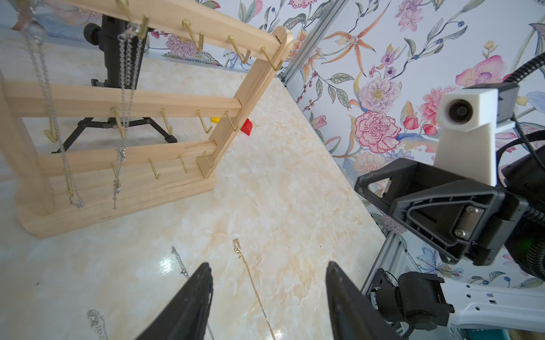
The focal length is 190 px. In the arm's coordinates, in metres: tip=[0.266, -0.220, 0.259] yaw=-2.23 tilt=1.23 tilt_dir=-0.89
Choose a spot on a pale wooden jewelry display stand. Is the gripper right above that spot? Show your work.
Pale wooden jewelry display stand: pixel (48, 217)
Spot straight below the gripper: (170, 311)
Error right in the picture ≈ -0.167 m
Error up in the picture ≈ 0.080 m
Picture right, in the arm's axes = (cos(yaw), sin(yaw)) = (cos(-2.23), sin(-2.23)) = (-0.612, -0.790)
Picture up, in the arm's axes = (-sin(yaw), cos(yaw)) = (0.790, -0.612)
Move = error right · picture right + error up · picture up = -0.167 · (-0.612, -0.790) + 0.080 · (0.790, -0.612) = (0.165, 0.083) m
Goal = tip + move = (0.266, -0.220) + (0.165, 0.083) = (0.431, -0.137) m
Distance to move = √(0.165² + 0.083²) = 0.185 m
Lined up (within 0.02 m)? 0.185 ≥ 0.02, so no
